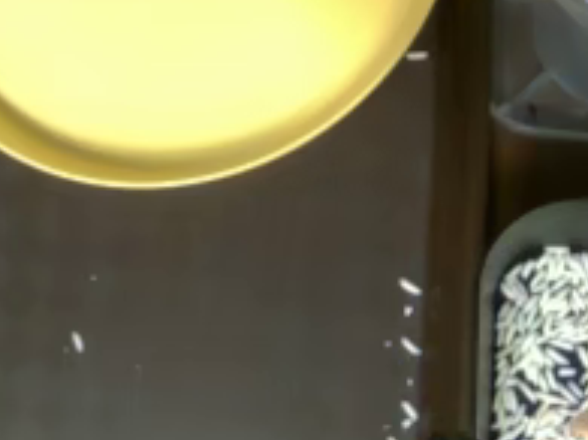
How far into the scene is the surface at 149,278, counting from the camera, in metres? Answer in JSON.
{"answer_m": 0.313}
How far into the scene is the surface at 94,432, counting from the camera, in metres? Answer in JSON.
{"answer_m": 0.307}
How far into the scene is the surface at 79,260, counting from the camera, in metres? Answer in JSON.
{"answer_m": 0.316}
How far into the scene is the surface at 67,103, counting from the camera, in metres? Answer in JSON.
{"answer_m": 0.321}
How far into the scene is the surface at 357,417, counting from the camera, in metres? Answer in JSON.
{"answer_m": 0.302}
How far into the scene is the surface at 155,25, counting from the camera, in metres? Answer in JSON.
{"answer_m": 0.322}
